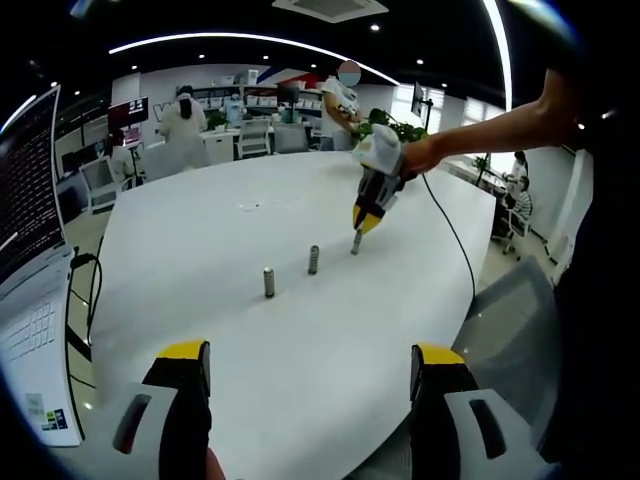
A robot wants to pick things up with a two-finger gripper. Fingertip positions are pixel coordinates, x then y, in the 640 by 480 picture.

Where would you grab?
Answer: [[250, 289], [288, 280]]

